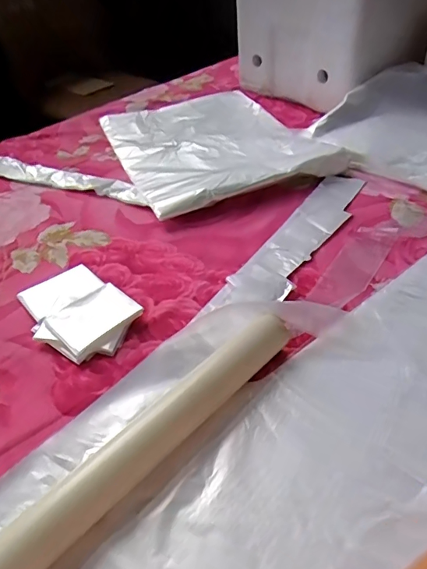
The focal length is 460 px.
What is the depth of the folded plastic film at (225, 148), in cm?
79.8
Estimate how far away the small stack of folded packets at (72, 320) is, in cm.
49.9
